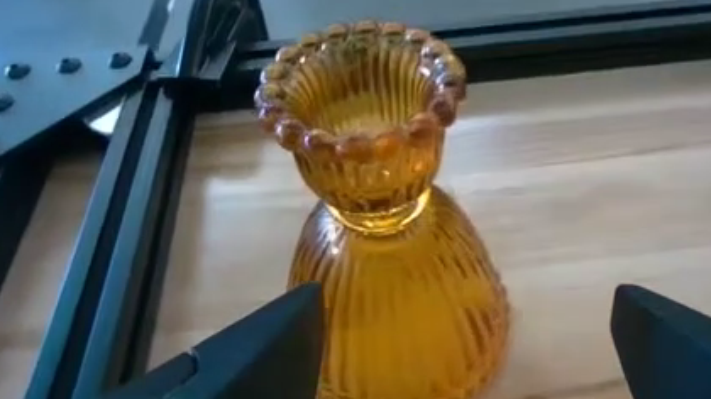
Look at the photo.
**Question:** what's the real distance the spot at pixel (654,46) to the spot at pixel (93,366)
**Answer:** About 0.240 meters

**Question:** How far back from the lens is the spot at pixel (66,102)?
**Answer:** About 0.233 meters

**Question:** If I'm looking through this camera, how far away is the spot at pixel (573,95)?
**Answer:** About 0.228 meters

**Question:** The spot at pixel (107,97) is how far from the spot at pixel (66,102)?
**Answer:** About 0.016 meters

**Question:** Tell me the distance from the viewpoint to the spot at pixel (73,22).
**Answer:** About 2.072 meters

